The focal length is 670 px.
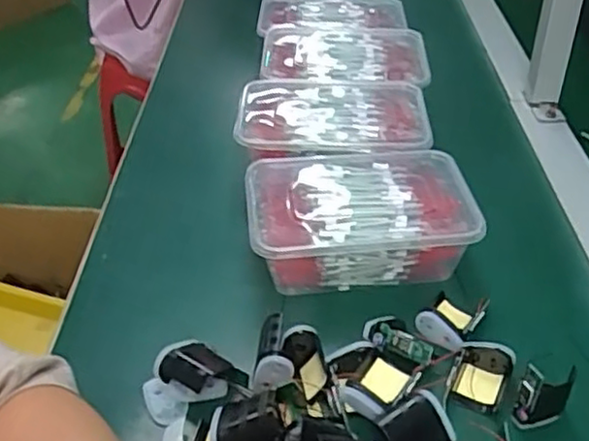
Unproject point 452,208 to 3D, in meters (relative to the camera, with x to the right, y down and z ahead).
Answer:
(0.117, -0.009, 0.491)

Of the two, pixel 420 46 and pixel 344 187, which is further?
pixel 420 46

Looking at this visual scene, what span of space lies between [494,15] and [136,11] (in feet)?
2.280

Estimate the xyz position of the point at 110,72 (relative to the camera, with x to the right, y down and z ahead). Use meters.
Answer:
(-0.400, -0.325, 1.520)

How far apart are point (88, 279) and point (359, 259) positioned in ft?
0.697

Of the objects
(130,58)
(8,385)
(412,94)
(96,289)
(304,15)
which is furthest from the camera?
(130,58)

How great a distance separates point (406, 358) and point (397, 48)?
371mm

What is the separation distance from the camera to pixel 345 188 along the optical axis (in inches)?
20.33

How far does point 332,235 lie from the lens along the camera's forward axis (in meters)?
0.472

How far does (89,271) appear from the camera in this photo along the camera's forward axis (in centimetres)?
53.6

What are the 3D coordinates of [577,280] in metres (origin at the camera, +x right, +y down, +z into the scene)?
(0.219, 0.047, 0.503)

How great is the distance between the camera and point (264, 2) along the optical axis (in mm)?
774

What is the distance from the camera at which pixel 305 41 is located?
719mm

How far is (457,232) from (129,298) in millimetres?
255

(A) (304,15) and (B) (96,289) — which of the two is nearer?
(B) (96,289)

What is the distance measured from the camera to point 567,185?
2.067ft

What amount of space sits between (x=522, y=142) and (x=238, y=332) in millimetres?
361

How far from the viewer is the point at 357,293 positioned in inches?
19.57

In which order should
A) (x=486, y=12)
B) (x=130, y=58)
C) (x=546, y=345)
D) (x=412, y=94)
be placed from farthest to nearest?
(x=130, y=58)
(x=486, y=12)
(x=412, y=94)
(x=546, y=345)

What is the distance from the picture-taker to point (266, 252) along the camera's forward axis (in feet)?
1.498

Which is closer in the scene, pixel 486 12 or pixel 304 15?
pixel 304 15

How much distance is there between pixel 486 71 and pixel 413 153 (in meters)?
0.321

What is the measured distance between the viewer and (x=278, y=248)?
0.455 metres
